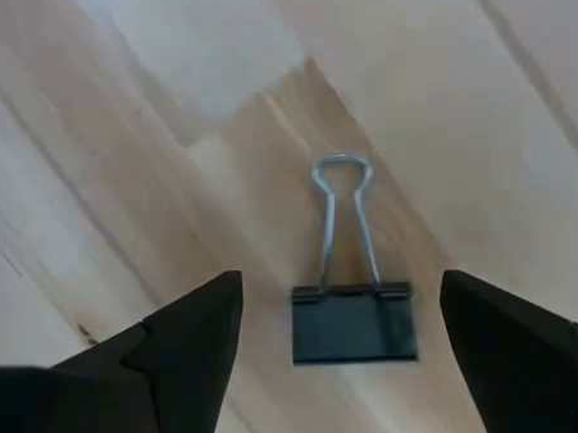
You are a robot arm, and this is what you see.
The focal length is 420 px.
Input: what is distance between the point at [355, 86] and the black binder clip @ [354, 323]
(in centimetres)
Output: 6.4
Input: I'd like the distance from the camera to the black binder clip @ [354, 323]. (in centimetres)
Output: 11.3
Input: Estimate how far the point at [180, 173] lies from the point at [112, 146] in the physical scene. (in centimetres)
Output: 2.1
Input: How far into the scene is the point at [164, 196], counting from the camera, in centimetres?
Output: 12.0
Input: Tell me the distance between the camera and the point at [100, 154]. (in centimetres)
Output: 12.0
